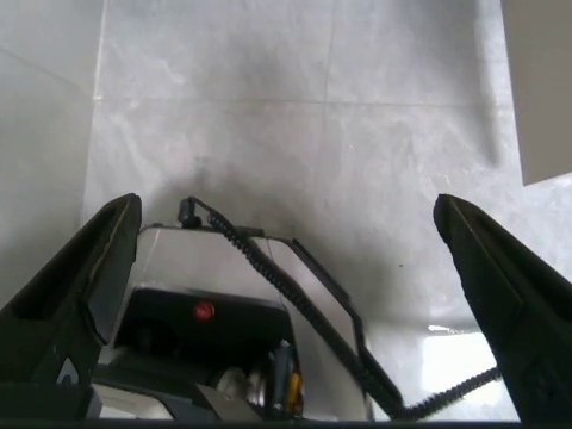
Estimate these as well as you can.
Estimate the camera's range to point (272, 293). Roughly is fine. Depth: 54 cm.
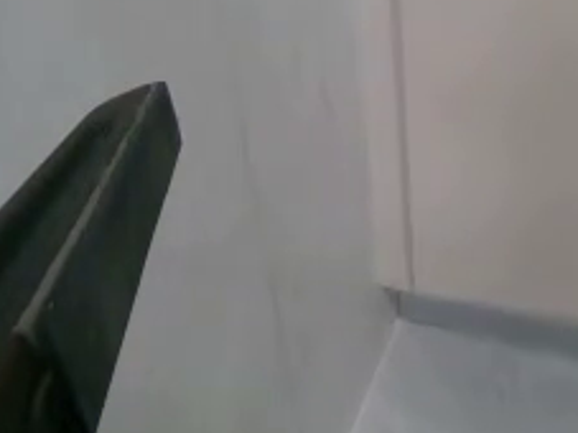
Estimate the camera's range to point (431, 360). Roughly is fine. Depth: 93 cm.
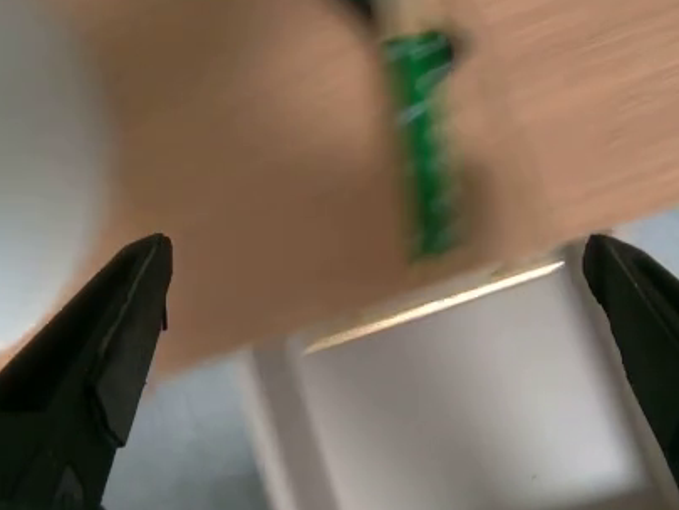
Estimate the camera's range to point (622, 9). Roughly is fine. Depth: 17 cm.
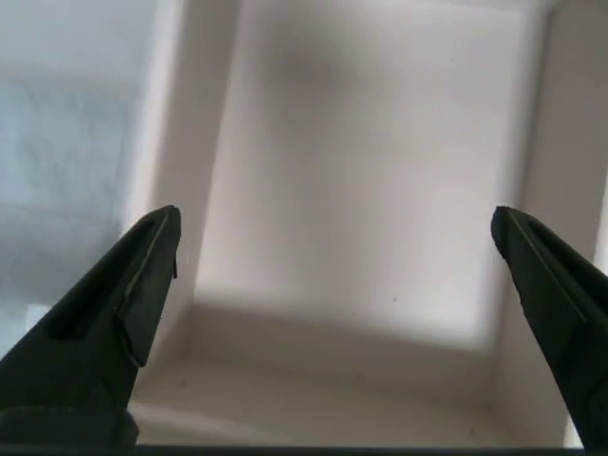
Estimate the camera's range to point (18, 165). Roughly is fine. Depth: 84 cm.
